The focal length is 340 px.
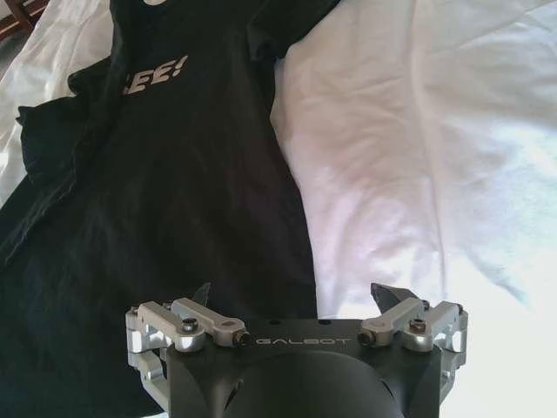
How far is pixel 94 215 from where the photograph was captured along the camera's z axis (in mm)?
384

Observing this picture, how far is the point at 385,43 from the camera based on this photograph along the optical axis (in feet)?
1.14

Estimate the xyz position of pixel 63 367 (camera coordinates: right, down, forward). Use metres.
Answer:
(-0.203, 0.150, 0.324)

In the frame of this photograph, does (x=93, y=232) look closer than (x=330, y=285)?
No

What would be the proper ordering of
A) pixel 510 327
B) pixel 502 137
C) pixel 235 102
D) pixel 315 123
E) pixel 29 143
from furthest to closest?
pixel 29 143 → pixel 235 102 → pixel 315 123 → pixel 502 137 → pixel 510 327

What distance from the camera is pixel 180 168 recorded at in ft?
1.23

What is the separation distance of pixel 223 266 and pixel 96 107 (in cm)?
33.5

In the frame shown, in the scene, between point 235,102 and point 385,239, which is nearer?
point 385,239

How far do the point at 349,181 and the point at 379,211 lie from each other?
0.04 metres

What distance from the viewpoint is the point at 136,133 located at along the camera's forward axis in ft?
1.42

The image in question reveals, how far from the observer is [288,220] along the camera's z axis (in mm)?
305

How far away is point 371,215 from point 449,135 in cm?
9.5

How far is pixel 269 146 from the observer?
344mm

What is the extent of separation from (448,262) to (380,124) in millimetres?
136

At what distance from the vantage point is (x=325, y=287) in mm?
277

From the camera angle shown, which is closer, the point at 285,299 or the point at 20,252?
the point at 285,299

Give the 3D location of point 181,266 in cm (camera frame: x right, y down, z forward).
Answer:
(-8.7, 5.2, 31.7)

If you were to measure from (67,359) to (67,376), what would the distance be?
0.051 ft

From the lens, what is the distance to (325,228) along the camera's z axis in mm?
293

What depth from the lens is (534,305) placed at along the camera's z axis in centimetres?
22.4

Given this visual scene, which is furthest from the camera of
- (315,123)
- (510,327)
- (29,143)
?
(29,143)

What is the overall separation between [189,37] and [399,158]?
1.263 ft

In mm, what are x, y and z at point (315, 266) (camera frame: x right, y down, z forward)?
(34, 46, 285)
